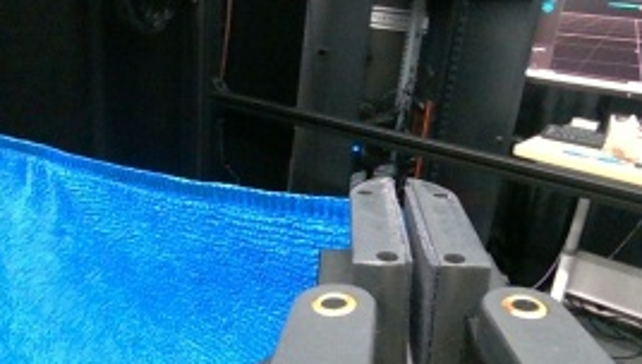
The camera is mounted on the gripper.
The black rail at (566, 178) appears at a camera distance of 98.2 centimetres.
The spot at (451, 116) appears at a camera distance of 195.7 centimetres.
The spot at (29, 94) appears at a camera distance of 127.7 centimetres.
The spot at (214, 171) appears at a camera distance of 163.3 centimetres.
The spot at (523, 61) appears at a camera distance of 139.3 centimetres.
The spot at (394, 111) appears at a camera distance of 211.9 centimetres.
